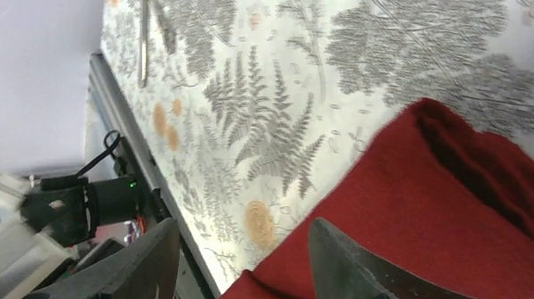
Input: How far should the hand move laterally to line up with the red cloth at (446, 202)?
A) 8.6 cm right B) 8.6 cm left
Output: A)
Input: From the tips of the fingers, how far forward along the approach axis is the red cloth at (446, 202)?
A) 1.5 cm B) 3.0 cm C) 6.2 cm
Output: A)
